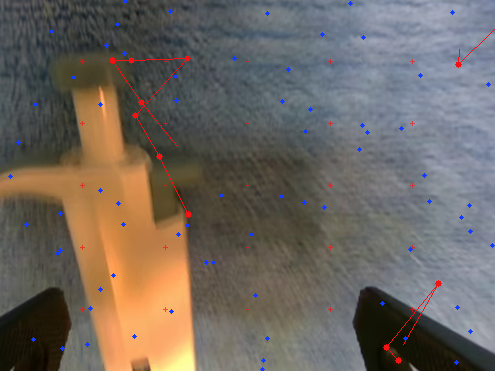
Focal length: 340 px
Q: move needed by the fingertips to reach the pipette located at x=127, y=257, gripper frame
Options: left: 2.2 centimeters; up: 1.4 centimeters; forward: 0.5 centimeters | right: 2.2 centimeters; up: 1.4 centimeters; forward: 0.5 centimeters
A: left: 2.2 centimeters; up: 1.4 centimeters; forward: 0.5 centimeters
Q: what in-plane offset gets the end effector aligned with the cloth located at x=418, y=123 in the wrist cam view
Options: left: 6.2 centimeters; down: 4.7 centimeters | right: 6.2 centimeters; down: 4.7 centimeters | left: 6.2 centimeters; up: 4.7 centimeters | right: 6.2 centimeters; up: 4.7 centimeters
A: right: 6.2 centimeters; up: 4.7 centimeters
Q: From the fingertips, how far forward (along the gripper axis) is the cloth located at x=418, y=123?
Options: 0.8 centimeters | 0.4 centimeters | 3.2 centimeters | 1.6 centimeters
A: 3.2 centimeters
